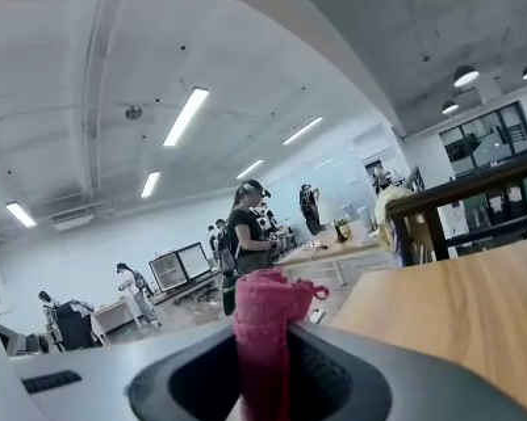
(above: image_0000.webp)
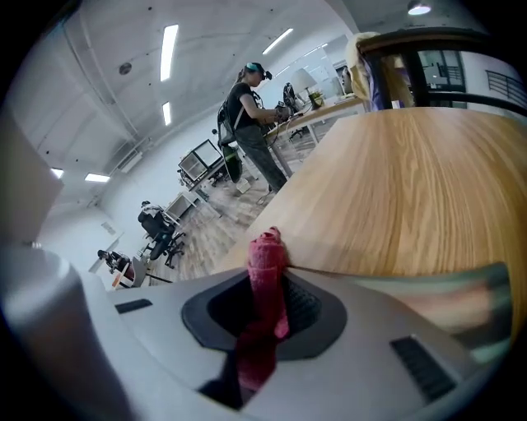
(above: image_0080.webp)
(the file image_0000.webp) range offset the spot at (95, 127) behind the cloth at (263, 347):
2.38 m
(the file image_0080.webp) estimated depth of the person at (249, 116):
0.92 m
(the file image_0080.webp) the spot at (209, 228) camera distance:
2.27 m
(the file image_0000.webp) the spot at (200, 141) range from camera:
4.63 m
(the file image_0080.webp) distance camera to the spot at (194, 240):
2.27 m
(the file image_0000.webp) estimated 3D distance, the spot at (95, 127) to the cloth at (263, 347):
3.81 m
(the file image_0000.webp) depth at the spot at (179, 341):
0.07 m
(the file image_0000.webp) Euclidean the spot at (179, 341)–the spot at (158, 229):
5.66 m
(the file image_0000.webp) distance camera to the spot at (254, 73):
3.17 m
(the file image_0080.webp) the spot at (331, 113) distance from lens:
0.68 m
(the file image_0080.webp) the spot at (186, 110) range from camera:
3.50 m
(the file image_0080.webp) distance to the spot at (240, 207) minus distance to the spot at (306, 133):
-1.12 m
